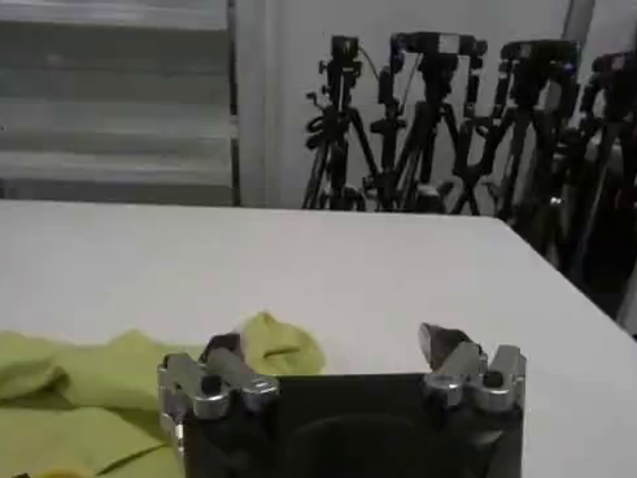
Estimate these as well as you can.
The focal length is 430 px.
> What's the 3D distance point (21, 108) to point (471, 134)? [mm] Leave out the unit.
1427
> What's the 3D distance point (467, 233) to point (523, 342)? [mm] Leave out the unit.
257
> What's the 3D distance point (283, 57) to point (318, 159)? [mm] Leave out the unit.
513
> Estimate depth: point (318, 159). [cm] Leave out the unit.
119.8
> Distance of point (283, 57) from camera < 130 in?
yes
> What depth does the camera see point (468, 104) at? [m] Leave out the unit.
1.272
